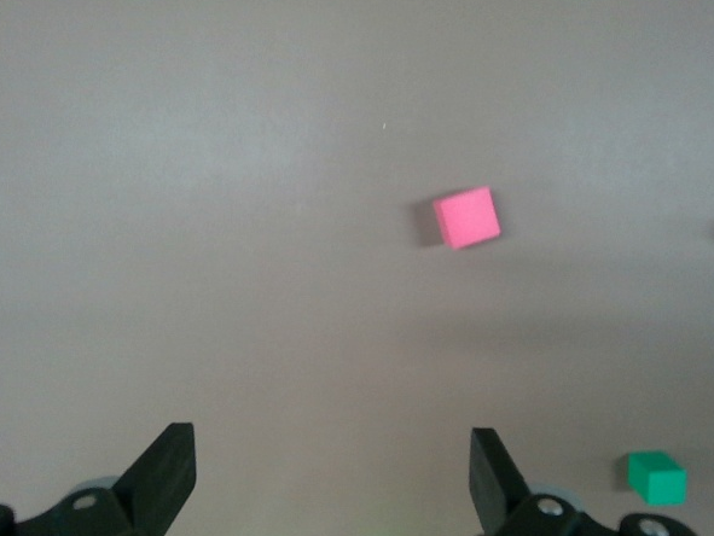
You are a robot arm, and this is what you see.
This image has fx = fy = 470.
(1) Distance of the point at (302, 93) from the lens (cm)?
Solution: 59.4 cm
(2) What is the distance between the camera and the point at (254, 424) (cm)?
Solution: 66.6 cm
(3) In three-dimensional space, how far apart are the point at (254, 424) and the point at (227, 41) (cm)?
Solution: 51.2 cm
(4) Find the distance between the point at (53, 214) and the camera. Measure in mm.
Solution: 626 mm
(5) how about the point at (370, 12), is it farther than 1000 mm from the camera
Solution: no
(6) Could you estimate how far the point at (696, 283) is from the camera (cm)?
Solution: 61.9 cm
